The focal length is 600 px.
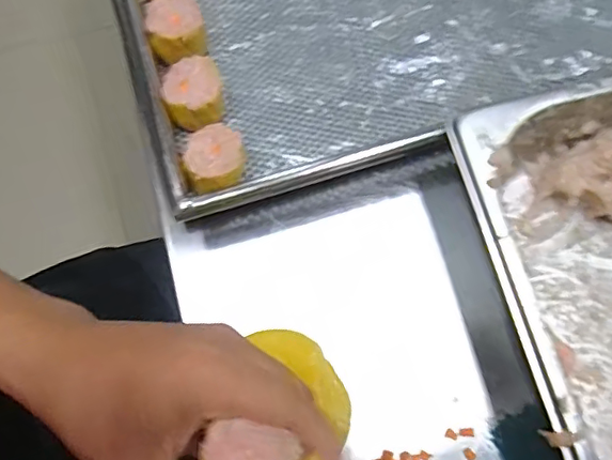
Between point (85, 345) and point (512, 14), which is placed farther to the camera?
point (512, 14)

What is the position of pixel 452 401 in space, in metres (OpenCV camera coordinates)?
(0.092, 0.108, 0.377)

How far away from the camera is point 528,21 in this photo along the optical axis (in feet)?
1.37

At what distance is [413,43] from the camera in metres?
0.41

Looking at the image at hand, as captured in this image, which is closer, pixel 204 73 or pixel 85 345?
pixel 85 345

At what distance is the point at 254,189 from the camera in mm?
358

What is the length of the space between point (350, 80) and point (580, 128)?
15.5cm

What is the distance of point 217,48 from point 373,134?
0.12 meters

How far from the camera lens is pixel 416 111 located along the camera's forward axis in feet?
1.28

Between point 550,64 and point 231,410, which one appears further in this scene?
point 550,64

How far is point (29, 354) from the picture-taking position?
266mm

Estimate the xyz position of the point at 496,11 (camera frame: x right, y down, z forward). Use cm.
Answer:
(13.4, -15.4, 42.1)

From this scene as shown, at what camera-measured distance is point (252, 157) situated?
387mm

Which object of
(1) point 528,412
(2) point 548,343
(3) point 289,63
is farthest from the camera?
(3) point 289,63

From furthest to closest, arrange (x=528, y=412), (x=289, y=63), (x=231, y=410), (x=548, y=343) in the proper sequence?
(x=289, y=63), (x=528, y=412), (x=548, y=343), (x=231, y=410)

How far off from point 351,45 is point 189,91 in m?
0.12

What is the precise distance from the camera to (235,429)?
24.8 cm

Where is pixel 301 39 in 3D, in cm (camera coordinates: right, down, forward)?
(-0.3, -13.4, 41.8)

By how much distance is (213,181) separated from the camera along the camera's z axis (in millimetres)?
355

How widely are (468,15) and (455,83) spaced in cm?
5.8

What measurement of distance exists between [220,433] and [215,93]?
0.684 feet

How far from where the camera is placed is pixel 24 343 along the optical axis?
0.27m

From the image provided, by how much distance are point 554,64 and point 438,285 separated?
0.17 meters
